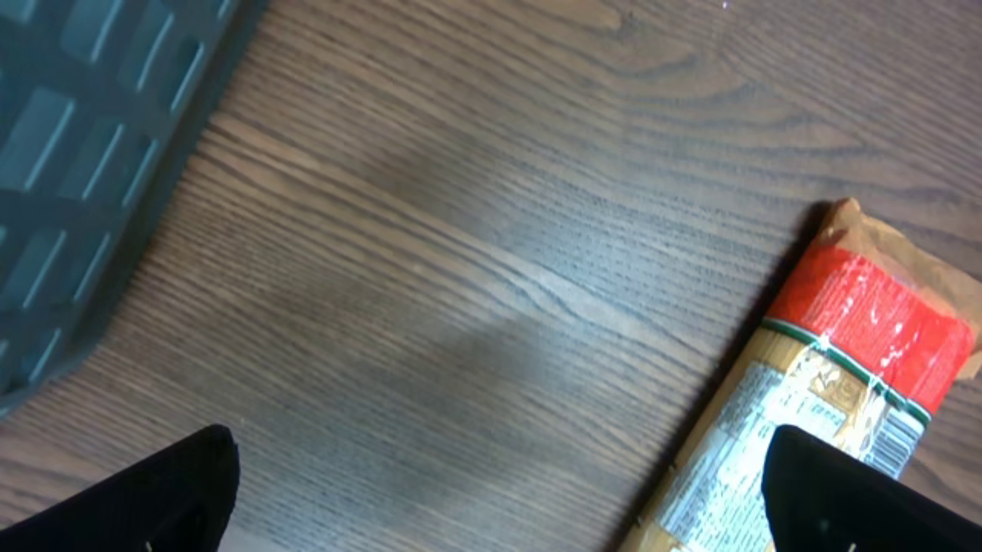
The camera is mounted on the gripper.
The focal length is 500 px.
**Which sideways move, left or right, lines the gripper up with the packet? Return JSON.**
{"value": "right"}

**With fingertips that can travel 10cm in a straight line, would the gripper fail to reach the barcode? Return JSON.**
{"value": true}

